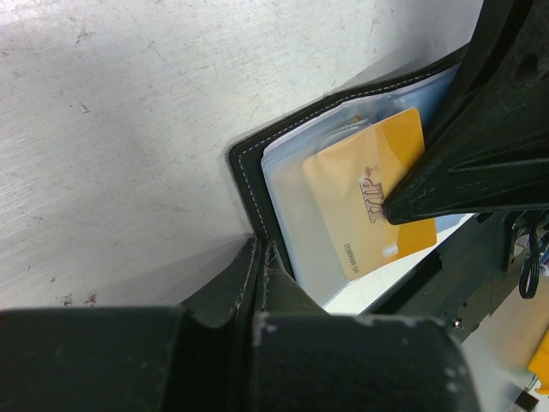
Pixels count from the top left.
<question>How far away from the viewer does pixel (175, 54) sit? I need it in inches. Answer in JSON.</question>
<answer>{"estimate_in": 4}</answer>
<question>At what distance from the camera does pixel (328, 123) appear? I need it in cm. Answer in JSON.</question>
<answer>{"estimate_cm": 15}</answer>
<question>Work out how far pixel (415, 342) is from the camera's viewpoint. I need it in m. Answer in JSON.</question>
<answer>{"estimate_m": 0.03}</answer>
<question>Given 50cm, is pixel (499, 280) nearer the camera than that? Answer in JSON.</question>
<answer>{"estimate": true}</answer>
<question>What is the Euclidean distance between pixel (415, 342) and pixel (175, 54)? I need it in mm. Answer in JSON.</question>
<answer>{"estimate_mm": 109}</answer>
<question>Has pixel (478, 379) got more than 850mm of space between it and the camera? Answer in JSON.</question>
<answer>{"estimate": false}</answer>
